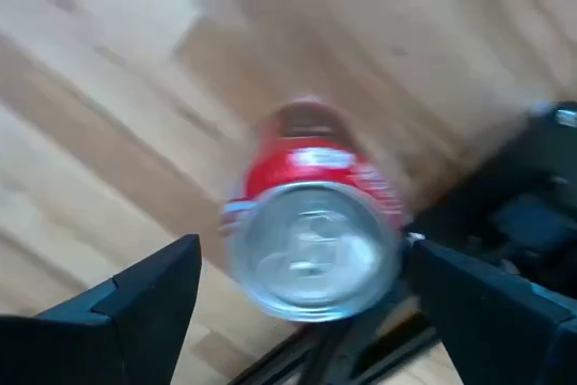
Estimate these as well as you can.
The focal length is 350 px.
What's the left-right, up-down, front-back correction to get the jaws on the red cola can? Reply in plain English.

Seen from the gripper's frame, the fingertips reach the red cola can by moving 0.1 cm left, 1.0 cm up and 0.0 cm forward.

